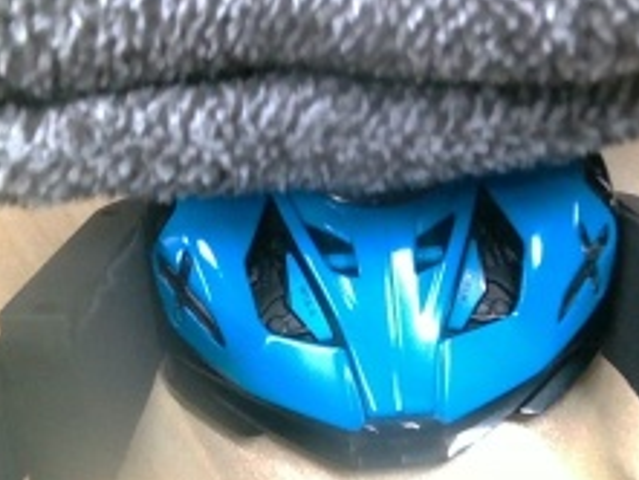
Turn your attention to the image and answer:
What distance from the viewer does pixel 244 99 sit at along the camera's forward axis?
0.196ft

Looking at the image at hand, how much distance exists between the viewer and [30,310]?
0.07 meters

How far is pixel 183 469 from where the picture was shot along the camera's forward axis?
0.10m

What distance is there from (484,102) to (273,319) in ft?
0.14

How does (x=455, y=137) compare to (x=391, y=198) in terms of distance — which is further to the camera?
(x=391, y=198)

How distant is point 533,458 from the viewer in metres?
0.10

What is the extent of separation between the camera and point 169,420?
0.10 metres

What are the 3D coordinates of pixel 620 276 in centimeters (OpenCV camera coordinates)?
(4.4, 0.5, 9.2)

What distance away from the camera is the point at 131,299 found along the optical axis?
0.09 m

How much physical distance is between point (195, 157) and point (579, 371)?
0.225ft

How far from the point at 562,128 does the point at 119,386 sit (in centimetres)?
6.2

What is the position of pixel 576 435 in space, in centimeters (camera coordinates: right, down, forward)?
(4.0, 3.0, 9.8)

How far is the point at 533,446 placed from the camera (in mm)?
97

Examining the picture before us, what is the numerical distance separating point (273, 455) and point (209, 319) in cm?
2.6

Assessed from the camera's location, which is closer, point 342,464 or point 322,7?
point 322,7

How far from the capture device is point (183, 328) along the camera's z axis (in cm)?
8.8

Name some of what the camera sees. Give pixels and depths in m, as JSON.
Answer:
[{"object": "cloth", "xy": [365, 39], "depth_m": 0.056}]
